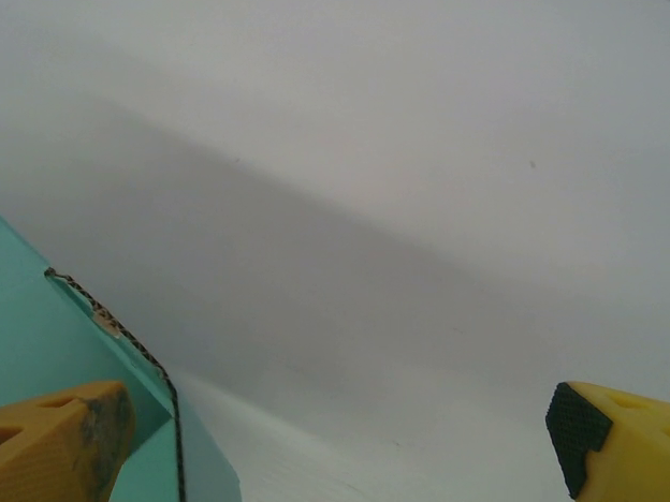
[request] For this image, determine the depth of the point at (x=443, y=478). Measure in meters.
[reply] That's 0.242 meters.
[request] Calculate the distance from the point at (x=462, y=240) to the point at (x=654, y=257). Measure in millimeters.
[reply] About 137 millimeters apart.
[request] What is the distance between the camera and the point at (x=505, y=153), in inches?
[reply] About 12.9 inches from the camera.
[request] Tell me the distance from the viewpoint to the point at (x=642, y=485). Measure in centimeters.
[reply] Depth: 6.7 centimeters.
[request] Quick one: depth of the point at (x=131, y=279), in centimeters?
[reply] The camera is 28.9 centimeters from the point at (x=131, y=279).
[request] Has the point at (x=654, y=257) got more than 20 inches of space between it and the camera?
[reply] no
